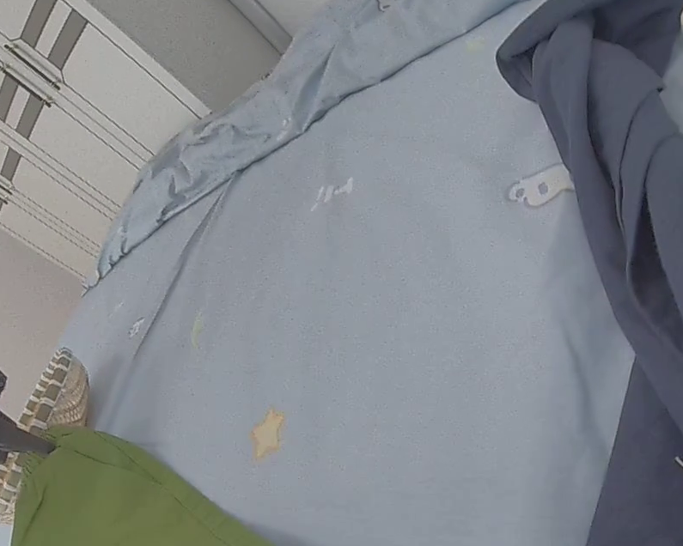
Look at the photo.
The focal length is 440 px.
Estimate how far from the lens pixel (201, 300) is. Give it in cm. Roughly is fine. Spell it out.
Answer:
Fifty-one centimetres.
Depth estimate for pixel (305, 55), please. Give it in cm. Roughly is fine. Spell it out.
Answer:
Seventy-two centimetres.
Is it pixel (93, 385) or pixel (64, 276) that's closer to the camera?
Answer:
Pixel (93, 385).
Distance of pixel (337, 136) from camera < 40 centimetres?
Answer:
No.
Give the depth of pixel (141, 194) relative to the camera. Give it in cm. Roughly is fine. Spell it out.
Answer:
One hundred one centimetres.
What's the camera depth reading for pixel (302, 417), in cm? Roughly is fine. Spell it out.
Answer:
Twenty-seven centimetres.
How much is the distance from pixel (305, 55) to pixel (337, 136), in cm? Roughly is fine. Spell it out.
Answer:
Twenty-seven centimetres.
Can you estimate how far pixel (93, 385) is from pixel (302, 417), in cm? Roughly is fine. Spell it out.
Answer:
Fifty-five centimetres.
